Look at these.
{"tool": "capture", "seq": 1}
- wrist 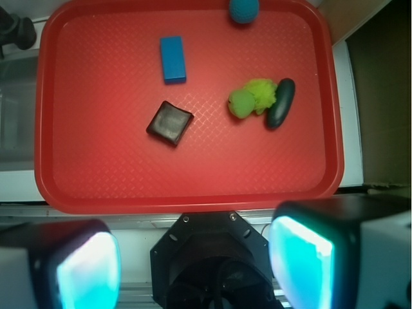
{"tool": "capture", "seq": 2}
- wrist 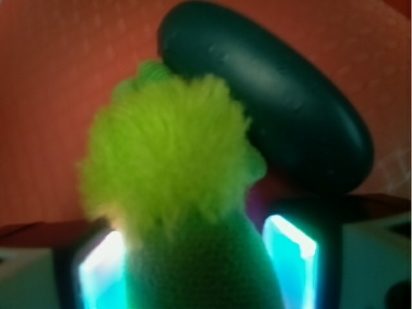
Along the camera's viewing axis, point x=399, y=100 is 0.067 m out.
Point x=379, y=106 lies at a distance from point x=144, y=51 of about 0.088 m.
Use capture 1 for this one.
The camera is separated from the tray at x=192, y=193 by 0.282 m.
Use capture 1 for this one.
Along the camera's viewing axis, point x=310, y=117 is 0.293 m out.
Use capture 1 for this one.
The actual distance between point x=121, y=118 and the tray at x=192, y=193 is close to 0.138 m.
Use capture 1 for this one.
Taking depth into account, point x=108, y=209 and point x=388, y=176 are 0.360 m apart.
